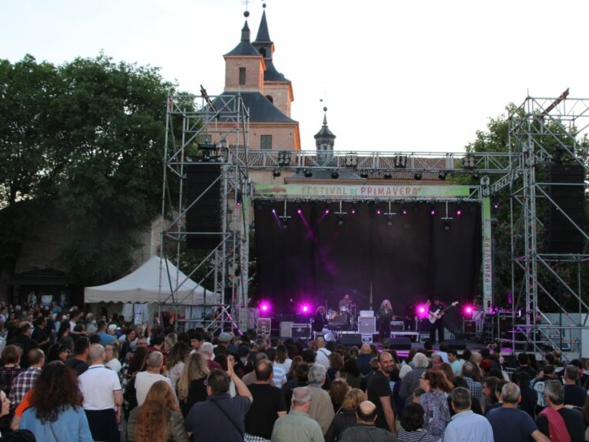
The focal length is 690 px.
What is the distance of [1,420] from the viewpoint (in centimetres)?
558

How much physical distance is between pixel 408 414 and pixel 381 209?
16.8 meters

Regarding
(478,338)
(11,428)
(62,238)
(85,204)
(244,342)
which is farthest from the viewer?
(62,238)

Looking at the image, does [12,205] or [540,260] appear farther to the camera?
[12,205]

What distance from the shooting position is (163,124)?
28672mm

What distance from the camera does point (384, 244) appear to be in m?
22.4

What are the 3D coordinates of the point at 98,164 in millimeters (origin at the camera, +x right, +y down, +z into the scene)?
(-7973, -2312, 28029)

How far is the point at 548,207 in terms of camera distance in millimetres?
15729

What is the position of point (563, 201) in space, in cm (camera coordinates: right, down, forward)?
(613, -46, 1554)

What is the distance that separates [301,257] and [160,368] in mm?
16486

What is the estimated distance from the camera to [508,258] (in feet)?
83.6

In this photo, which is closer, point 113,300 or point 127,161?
point 113,300

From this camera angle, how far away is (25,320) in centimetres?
1063

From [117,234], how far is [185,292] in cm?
1171

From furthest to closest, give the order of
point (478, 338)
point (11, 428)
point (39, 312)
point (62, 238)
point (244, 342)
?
point (62, 238)
point (478, 338)
point (39, 312)
point (244, 342)
point (11, 428)

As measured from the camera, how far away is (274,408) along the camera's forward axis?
17.9 ft

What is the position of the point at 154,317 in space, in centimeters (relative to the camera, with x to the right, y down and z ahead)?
(-361, 250, 1777)

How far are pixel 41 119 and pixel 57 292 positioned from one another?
8.75 m

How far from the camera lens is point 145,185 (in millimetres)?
28394

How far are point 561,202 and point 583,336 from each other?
3357 mm

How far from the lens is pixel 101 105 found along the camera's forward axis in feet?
92.4

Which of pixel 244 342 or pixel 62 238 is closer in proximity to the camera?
pixel 244 342

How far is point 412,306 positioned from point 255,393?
16.5 metres
